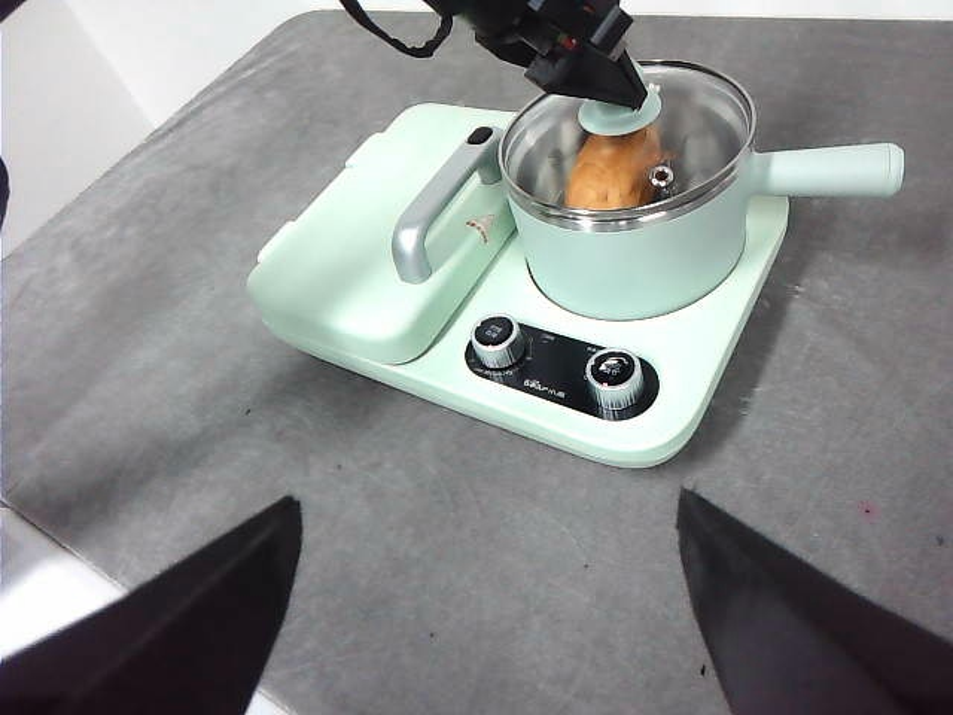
Input: Locate the lid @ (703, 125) in 3D relative to the camera. Output x, y, z in m, where the axes are x right, y down, z forward.
Output: 0.140, -0.150, 0.439
Input: What translation, in m, carries the fingertip point onto the orange-brown potato? Express it along the camera axes: x right, y down, z forward.
Output: 0.075, -0.143, 0.291
